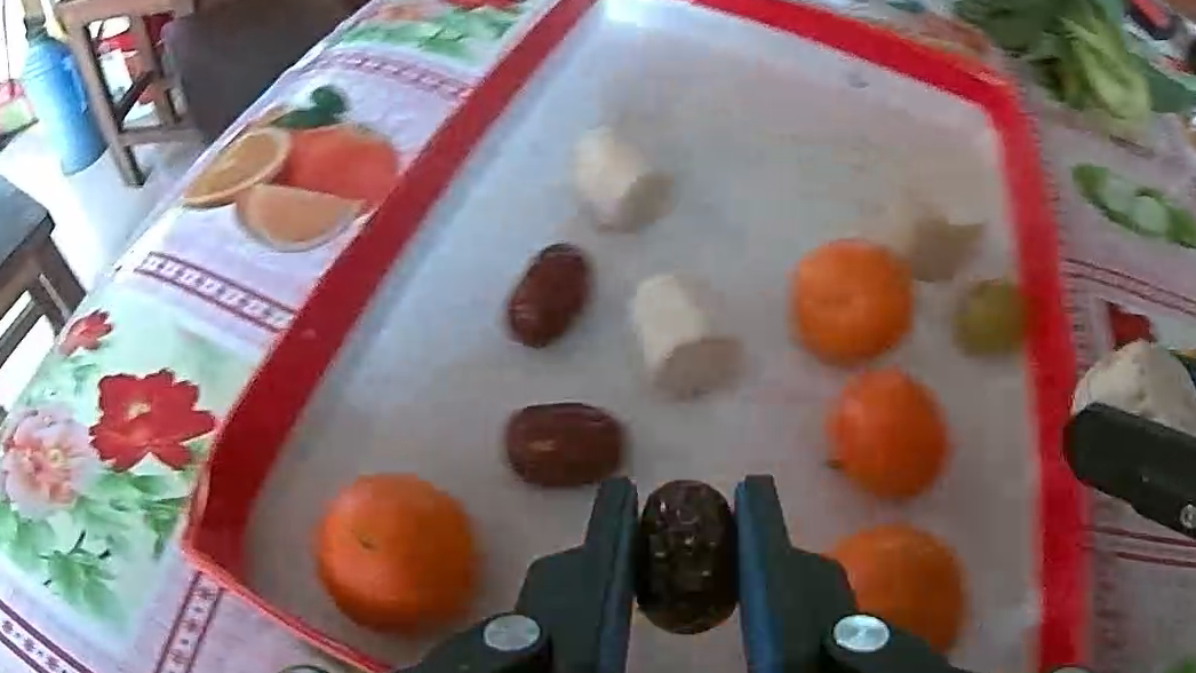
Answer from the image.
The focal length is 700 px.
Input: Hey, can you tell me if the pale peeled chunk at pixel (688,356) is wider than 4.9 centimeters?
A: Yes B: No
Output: B
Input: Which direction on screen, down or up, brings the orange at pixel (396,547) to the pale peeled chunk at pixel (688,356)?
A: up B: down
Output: A
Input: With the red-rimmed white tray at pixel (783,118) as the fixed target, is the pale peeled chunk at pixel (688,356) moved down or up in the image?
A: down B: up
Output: B
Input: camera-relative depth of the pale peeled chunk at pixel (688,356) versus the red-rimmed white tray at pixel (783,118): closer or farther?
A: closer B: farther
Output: A
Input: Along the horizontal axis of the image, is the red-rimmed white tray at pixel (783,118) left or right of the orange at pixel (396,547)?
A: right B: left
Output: A
